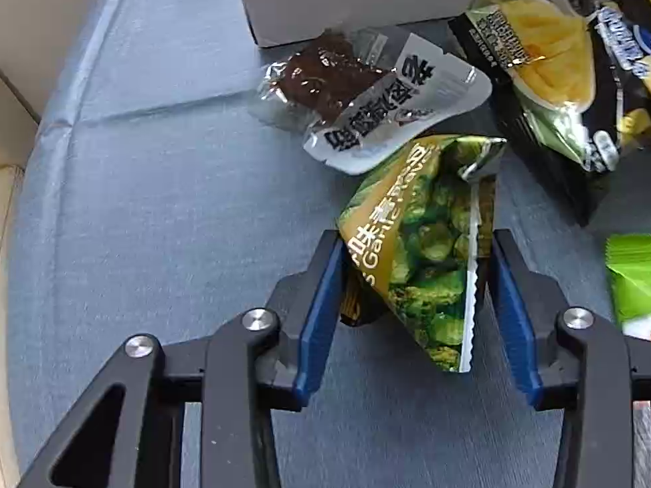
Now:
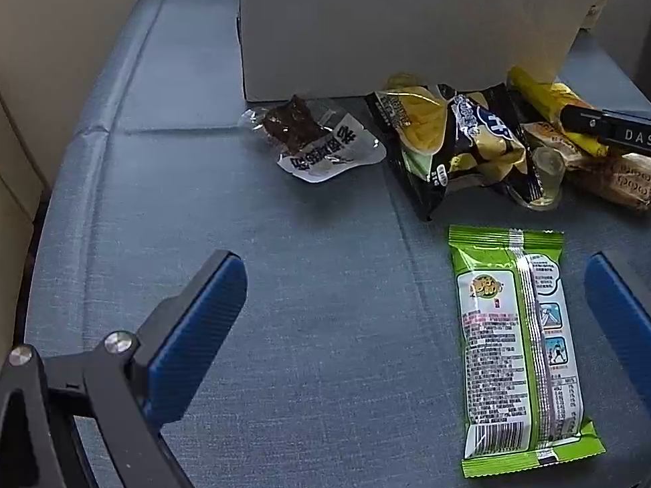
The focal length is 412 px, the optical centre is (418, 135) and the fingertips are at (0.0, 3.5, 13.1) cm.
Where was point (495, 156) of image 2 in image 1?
out of view
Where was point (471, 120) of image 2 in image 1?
[632, 50]
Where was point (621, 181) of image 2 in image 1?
out of view
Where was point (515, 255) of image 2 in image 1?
out of view
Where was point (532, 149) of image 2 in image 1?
out of view
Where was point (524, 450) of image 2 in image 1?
out of view
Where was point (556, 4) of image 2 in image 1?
out of view
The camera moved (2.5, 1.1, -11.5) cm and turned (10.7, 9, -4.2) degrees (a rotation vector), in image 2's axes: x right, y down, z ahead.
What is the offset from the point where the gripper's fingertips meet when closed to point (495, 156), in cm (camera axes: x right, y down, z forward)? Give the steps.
In image 1: out of view, so can't triangulate
Estimated depth ≈ 26.8 cm
Right of the camera = (x − centre x) × depth ÷ focal length = (495 − 418) × 26.8 ÷ 412 = 5.0 cm
Down from the camera = (y − centre y) × depth ÷ focal length = (156 − 135) × 26.8 ÷ 412 = 1.4 cm
From the fingertips = (right, down, depth) − fingertips = (5.0, 1.4, 26.8) − (0.0, 3.5, 13.1) = (5.0, -2.1, 13.7) cm
Between the fingers? no
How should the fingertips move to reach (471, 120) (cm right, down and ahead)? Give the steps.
In image 1: (632, 50)
Lens distortion: too large to triangulate
Estimated depth ≈ 27.2 cm
Right of the camera = (x − centre x) × depth ÷ focal length = (471 − 418) × 27.2 ÷ 412 = 3.5 cm
Down from the camera = (y − centre y) × depth ÷ focal length = (120 − 135) × 27.2 ÷ 412 = -1.0 cm
From the fingertips = (right, down, depth) − fingertips = (3.5, -1.0, 27.2) − (0.0, 3.5, 13.1) = (3.5, -4.5, 14.1) cm
Between the fingers? no
